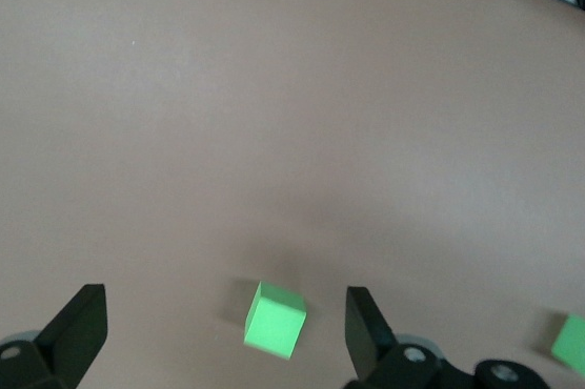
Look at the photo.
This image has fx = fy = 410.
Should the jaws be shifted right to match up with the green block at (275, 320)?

Yep.

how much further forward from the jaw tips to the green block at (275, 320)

0.32 meters.

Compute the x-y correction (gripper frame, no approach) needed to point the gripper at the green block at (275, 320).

0.04 meters right and 0.17 meters down.

